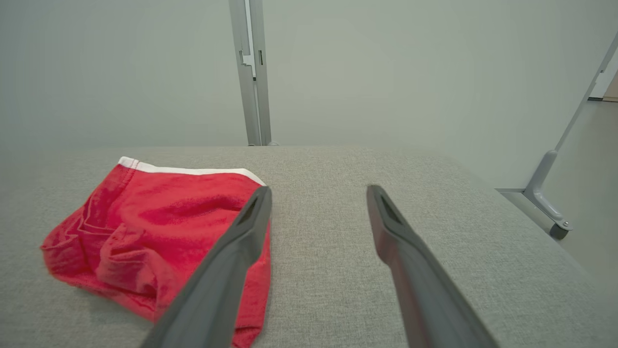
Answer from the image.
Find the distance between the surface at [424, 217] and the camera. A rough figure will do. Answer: 12 inches.
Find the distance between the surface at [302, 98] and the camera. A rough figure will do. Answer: 28 inches.
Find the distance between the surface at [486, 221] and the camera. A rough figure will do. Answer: 12 inches.
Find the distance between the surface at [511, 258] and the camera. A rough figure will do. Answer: 10 inches.
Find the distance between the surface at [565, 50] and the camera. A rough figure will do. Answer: 26 inches.
